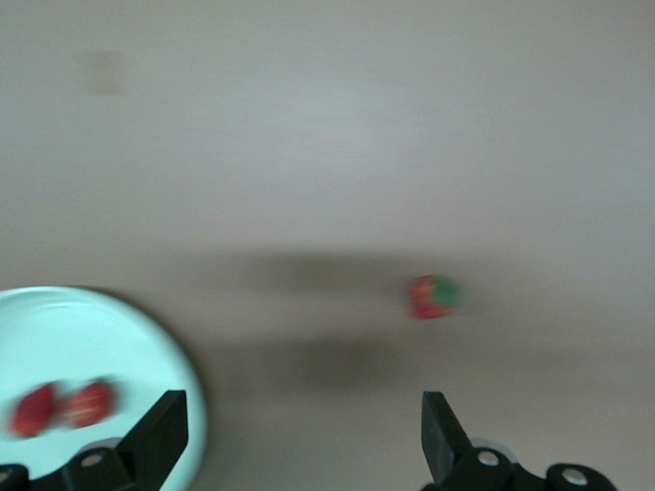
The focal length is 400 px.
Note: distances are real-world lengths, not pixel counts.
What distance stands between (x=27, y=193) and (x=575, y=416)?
1.490 ft

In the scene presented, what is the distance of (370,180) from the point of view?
0.287 m

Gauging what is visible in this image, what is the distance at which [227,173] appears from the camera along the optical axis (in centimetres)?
28.5

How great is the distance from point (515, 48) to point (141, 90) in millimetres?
263

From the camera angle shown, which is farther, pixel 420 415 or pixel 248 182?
pixel 420 415

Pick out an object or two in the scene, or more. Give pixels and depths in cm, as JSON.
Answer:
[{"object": "plate", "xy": [123, 338], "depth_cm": 29.5}]

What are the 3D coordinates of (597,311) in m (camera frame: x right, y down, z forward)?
(0.207, 0.048, 0.305)

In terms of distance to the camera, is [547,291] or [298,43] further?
[547,291]

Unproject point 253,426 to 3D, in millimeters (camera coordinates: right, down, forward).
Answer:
(-61, 140, 313)

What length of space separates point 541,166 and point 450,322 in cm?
13.4

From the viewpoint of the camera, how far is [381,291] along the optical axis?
300 mm

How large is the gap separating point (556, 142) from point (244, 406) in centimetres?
30.8

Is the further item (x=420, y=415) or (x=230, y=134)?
(x=420, y=415)

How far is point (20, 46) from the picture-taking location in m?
0.270

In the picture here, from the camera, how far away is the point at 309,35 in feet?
0.892

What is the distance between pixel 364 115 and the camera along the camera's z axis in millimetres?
280

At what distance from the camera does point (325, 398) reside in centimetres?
31.1

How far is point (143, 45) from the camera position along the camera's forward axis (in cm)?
27.1
